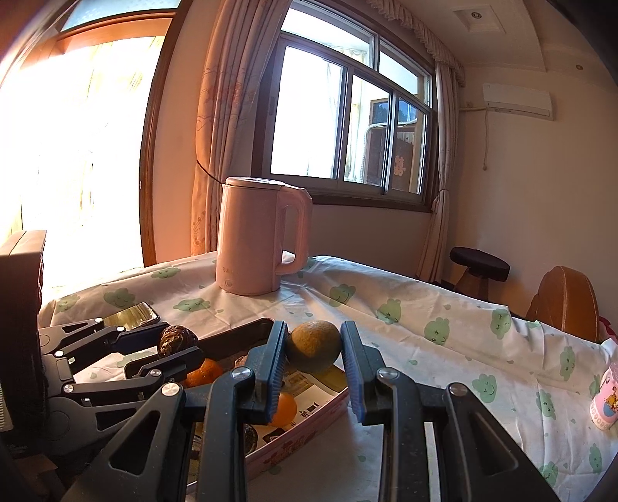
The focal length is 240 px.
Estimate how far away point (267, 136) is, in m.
1.061
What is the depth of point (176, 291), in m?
0.409
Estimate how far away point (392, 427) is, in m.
0.051
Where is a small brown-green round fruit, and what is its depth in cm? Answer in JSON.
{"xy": [314, 346], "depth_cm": 10.3}
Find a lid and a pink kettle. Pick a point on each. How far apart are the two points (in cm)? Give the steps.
Lid: pixel (235, 180), depth ~ 38.7 cm
Pink kettle: pixel (252, 224), depth ~ 40.6 cm
Gap in the image plane ~ 8.4 cm
Depth gap = 40.6 - 38.7 = 1.9 cm
Total distance = sqrt(gap in the image plane**2 + depth gap**2) = sqrt(8.4**2 + 1.9**2) = 8.6 cm
